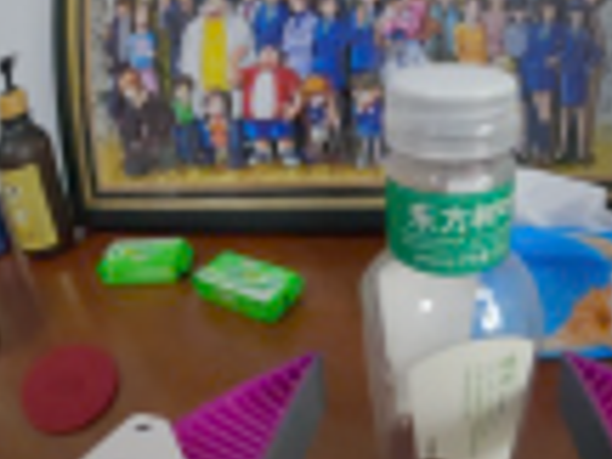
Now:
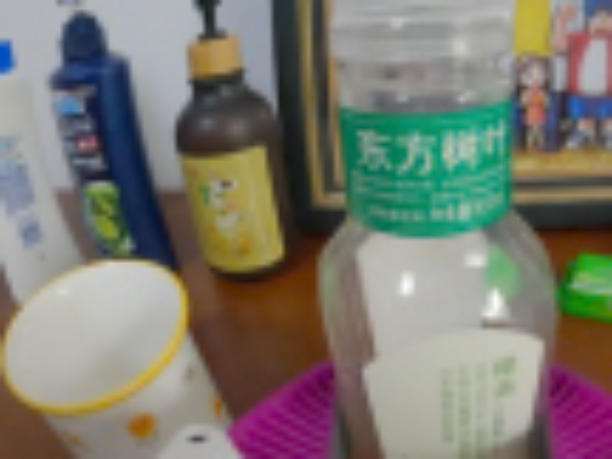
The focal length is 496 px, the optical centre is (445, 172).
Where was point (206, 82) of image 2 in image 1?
[9, 121]
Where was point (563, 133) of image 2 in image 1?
[246, 152]
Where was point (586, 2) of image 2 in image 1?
[256, 40]
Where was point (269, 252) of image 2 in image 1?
[46, 238]
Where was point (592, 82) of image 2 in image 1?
[262, 108]
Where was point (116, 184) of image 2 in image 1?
out of view
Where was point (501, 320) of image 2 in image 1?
moved
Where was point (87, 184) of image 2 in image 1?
out of view
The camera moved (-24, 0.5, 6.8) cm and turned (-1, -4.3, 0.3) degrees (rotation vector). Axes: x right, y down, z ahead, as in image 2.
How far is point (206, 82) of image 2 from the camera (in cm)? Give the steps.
In image 1: (9, 121)
Lens distortion: too large to triangulate
Estimated depth ≈ 28.3 cm
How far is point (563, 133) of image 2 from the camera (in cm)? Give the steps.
In image 1: (246, 152)
Lens distortion: too large to triangulate
Estimated depth ≈ 37.0 cm
